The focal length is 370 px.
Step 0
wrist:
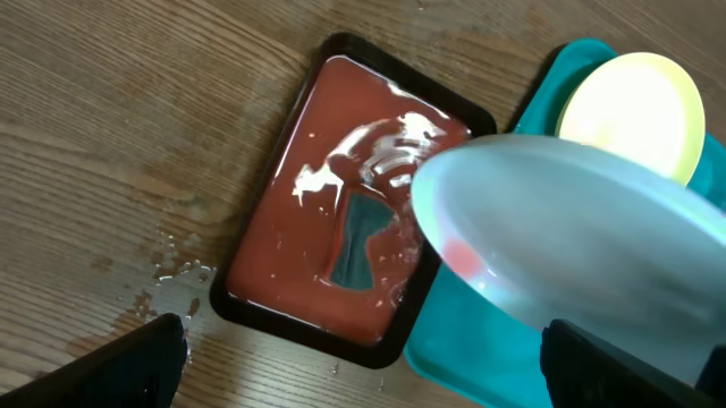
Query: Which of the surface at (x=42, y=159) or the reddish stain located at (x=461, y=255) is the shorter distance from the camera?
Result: the reddish stain located at (x=461, y=255)
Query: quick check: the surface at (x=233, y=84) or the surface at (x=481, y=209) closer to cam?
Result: the surface at (x=481, y=209)
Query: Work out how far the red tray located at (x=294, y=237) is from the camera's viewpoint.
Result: approximately 35.2cm
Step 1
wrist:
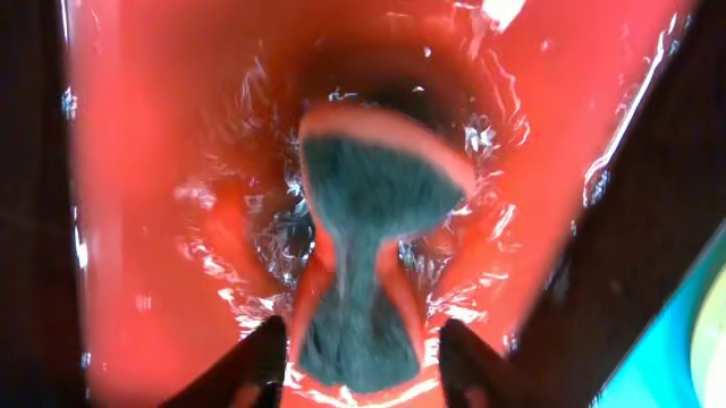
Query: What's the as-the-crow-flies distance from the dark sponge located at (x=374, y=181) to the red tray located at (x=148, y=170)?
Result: approximately 8.0cm
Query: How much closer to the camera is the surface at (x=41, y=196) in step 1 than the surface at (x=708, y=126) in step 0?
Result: 34.6cm
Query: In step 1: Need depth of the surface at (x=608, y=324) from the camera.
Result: approximately 11.3cm
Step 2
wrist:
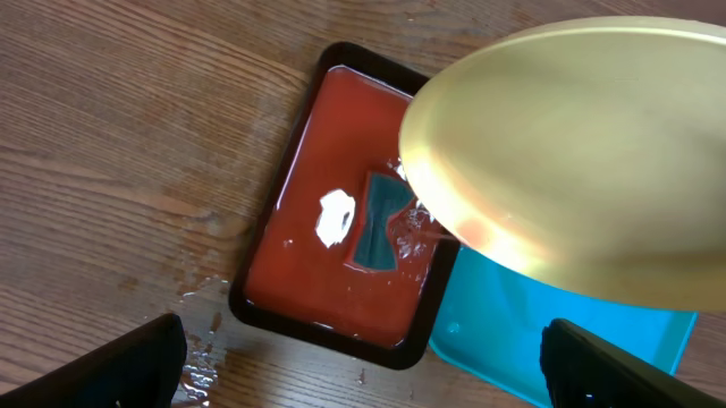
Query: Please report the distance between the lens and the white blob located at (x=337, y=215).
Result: approximately 36.4cm
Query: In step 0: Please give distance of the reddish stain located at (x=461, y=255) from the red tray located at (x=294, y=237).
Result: approximately 16.4cm
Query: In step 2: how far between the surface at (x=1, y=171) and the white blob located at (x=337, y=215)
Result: approximately 29.7cm
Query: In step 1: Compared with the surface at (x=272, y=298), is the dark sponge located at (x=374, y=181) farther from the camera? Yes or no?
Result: no
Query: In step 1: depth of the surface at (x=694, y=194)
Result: approximately 9.7cm
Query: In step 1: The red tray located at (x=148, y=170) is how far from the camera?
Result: approximately 12.1cm
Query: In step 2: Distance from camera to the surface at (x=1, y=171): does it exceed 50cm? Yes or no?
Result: no
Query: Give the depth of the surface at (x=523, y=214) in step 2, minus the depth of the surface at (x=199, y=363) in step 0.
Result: -12.2cm
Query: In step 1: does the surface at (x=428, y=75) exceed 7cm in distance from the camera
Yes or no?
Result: yes
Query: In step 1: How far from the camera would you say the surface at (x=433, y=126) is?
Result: approximately 11.1cm
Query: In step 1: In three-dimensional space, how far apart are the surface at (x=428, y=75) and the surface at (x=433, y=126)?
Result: approximately 1.5cm
